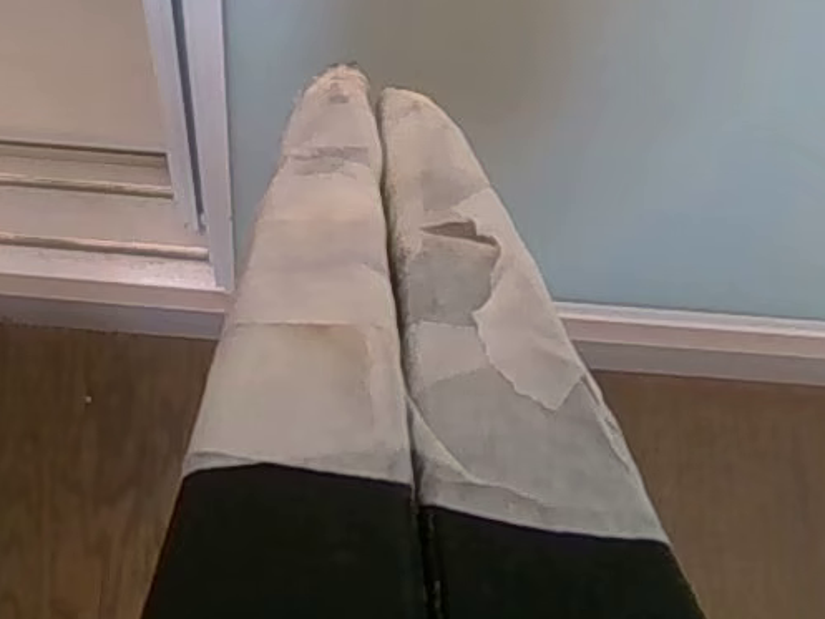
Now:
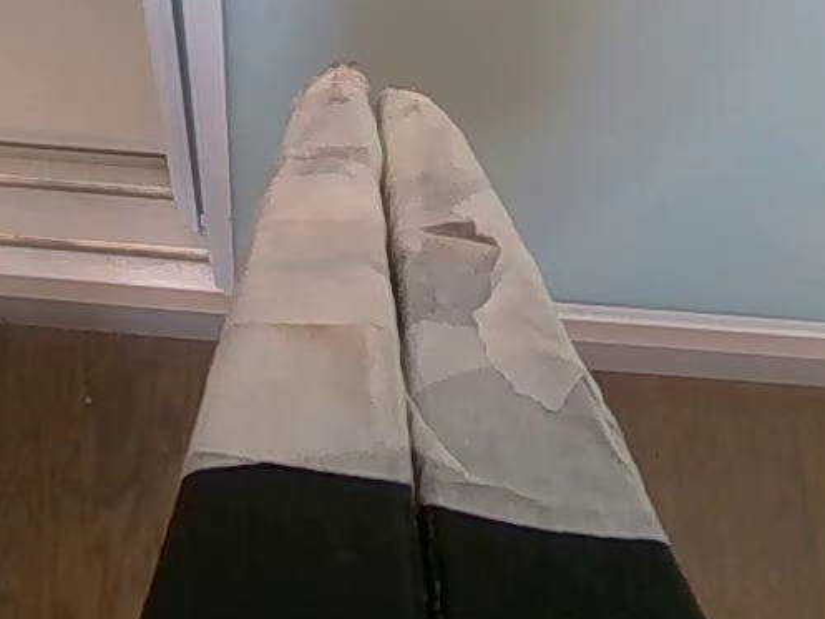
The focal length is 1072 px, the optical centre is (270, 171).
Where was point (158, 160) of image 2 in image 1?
[158, 159]
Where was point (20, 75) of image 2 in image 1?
[20, 74]
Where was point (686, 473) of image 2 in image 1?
[687, 472]
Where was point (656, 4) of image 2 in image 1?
[657, 3]
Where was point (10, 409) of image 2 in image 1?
[11, 408]
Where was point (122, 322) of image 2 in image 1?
[122, 321]
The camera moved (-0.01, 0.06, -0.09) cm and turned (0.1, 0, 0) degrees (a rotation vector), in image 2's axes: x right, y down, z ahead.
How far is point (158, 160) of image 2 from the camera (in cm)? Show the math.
In image 1: (158, 159)
Lens distortion: small
With the camera's turn undone = (158, 159) rotated by (-0.1, 0, 0) degrees = (158, 161)
Disparity in y = 161 - 160 = 1 px, too small to triangulate
Depth: about 71.9 cm
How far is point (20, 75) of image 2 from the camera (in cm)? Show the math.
In image 1: (20, 74)
Lens distortion: small
With the camera's turn undone = (20, 74) rotated by (-0.1, 0, 0) degrees = (20, 76)
Disparity in y = 76 - 75 = 1 px, too small to triangulate
Depth: about 73.7 cm
